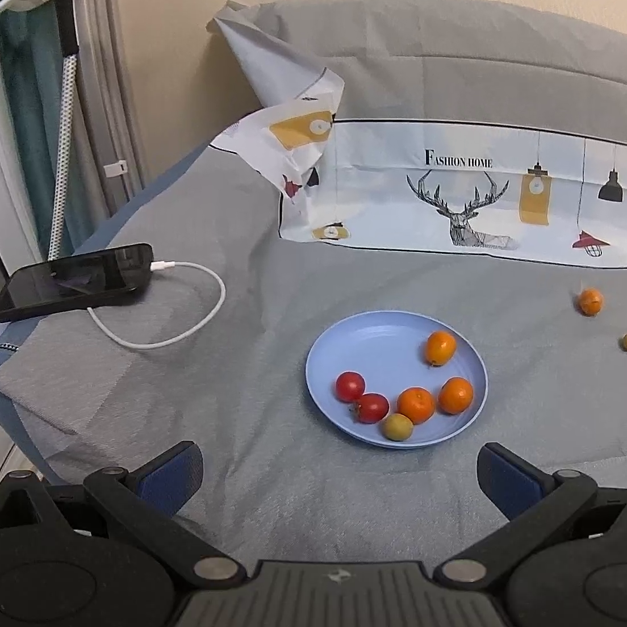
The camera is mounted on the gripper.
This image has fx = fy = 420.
Prompt: If this photo were flipped horizontally, left to right, would the yellow-green fruit at pixel (397, 426) be on the left or right side of the black phone?
Response: Left

Prompt: In standard image coordinates, where y grows downward, which of the black phone or the yellow-green fruit at pixel (397, 426) has the smaller y value?
Response: The black phone

Prompt: Which should a helper touch first if told to work through the objects from right to left in this photo, the black phone or the yellow-green fruit at pixel (397, 426)?
Response: The yellow-green fruit

